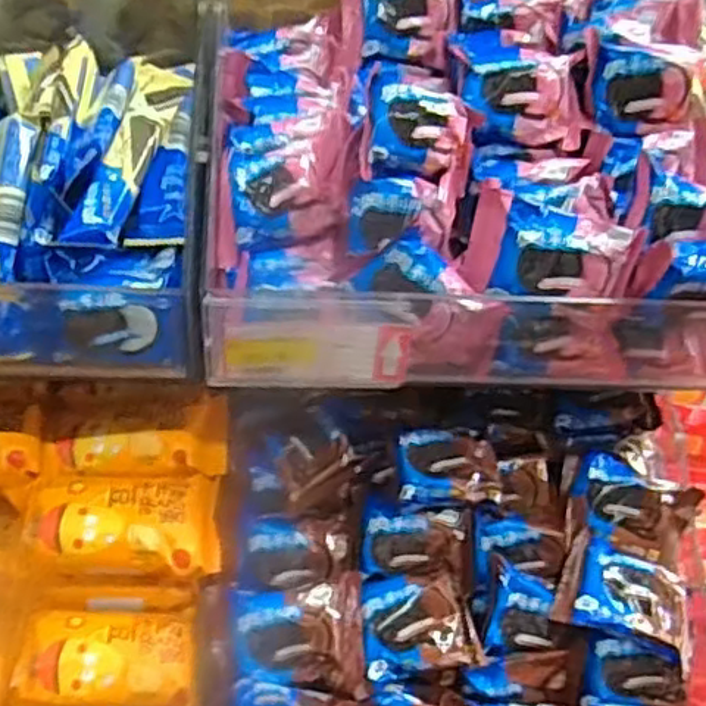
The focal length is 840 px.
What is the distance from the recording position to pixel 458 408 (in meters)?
0.56

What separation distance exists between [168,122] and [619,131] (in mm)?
256

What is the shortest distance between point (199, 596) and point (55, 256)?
0.20 metres

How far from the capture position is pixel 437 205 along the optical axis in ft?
1.46

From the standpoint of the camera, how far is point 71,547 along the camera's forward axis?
1.443 feet

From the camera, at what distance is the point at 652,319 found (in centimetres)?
45.4

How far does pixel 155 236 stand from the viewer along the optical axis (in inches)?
17.62

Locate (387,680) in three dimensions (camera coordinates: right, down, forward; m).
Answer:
(0.019, 0.183, 0.461)

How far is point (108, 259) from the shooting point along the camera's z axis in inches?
17.53

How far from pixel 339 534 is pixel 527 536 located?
0.11m

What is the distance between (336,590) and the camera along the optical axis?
0.47m

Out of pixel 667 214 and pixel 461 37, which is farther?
pixel 461 37

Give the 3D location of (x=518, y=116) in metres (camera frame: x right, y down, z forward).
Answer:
(0.093, -0.132, 0.482)

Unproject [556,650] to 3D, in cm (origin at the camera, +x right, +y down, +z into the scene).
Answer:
(11.9, 17.4, 48.5)

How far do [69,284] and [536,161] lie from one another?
0.27m

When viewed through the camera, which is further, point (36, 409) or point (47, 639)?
point (36, 409)

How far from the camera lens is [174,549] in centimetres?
44.8

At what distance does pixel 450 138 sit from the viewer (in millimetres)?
454

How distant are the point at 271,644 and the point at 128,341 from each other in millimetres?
180

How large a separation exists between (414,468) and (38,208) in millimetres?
249

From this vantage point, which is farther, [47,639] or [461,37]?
[461,37]
